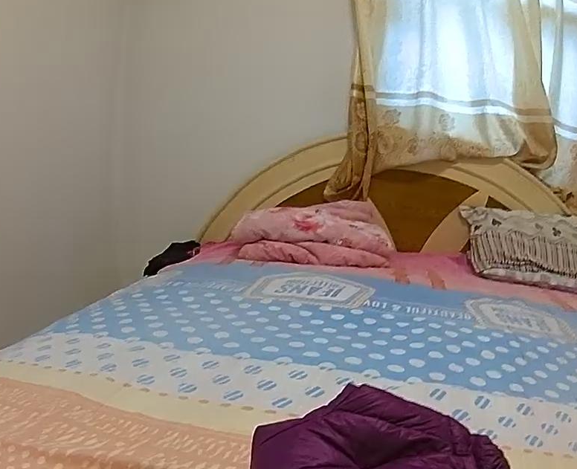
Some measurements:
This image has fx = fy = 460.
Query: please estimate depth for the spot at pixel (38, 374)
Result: 25.5 in
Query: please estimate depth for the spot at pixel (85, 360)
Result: 27.9 in
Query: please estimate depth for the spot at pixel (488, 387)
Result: 27.2 in
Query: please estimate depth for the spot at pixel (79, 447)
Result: 17.7 in
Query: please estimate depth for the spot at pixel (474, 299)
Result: 51.3 in
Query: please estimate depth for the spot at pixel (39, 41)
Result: 66.1 in
